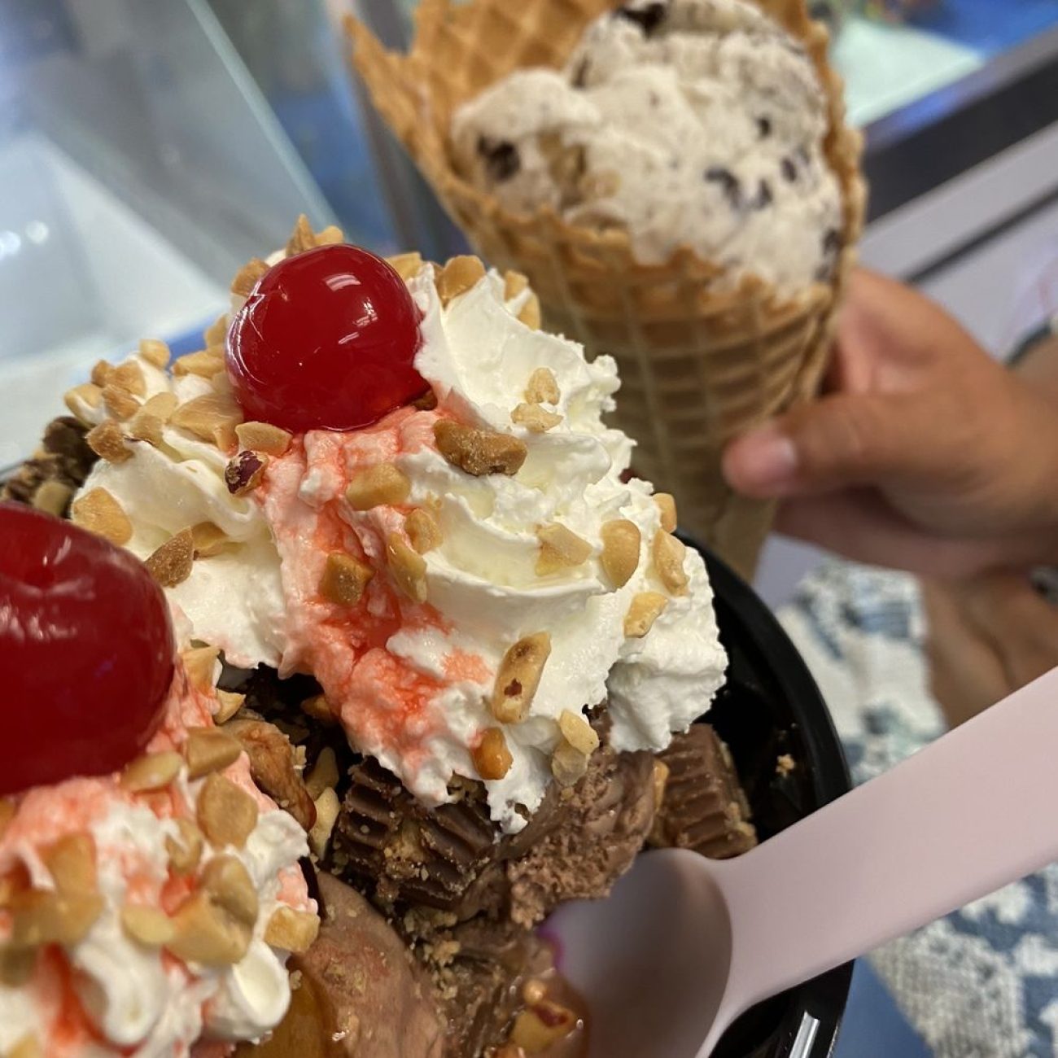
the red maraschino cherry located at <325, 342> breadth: 0.021 meters
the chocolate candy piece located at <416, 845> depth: 0.164 meters
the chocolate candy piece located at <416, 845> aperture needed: 0.018 meters
